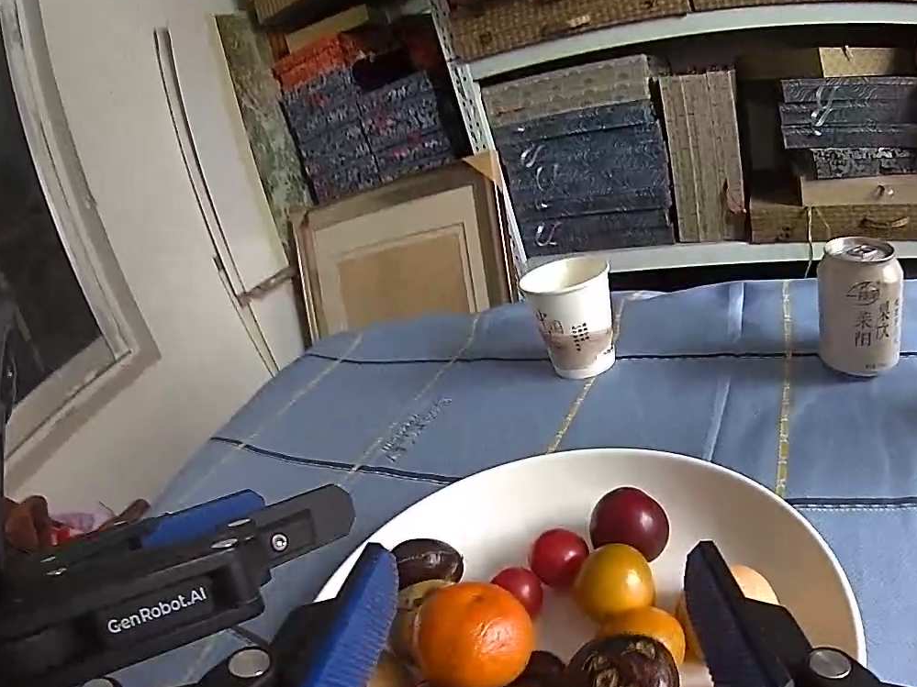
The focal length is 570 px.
> Does the dark passion fruit near (x=623, y=685) appear somewhere other than right of the photo's centre?
No.
> Would the test x < width / 2 evaluate to true for the white plate near (x=816, y=546)?
No.
> If someone looks at a mirrored copy of this photo, which side, right or left, should they search for the dark passion fruit near (x=623, y=685)?
Left.
